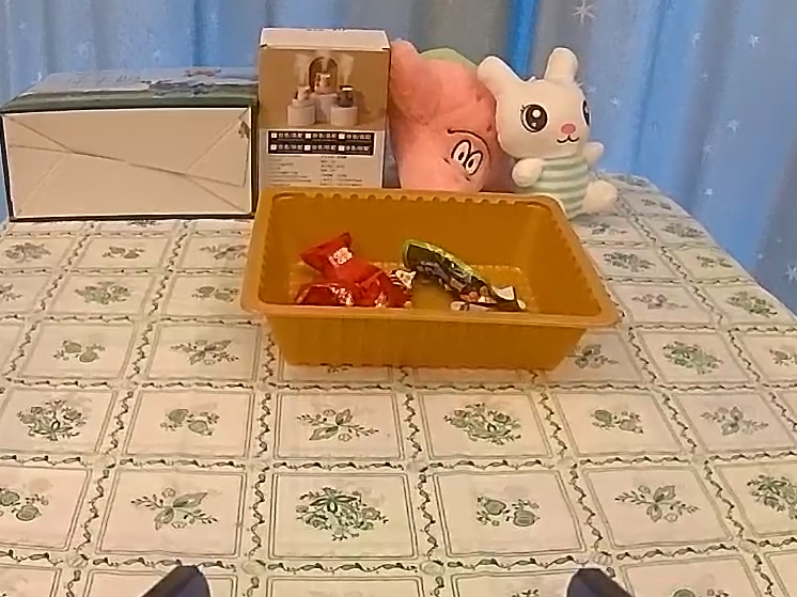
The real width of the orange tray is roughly 10.8 inches.
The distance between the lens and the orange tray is 28.8 inches.
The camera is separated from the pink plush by 32.2 inches.
